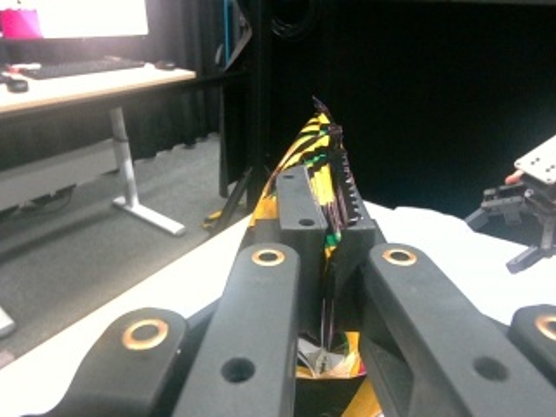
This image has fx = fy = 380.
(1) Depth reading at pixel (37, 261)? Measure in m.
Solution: 1.6 metres
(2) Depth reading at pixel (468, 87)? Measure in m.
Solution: 1.2 metres
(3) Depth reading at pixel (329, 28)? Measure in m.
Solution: 1.4 metres
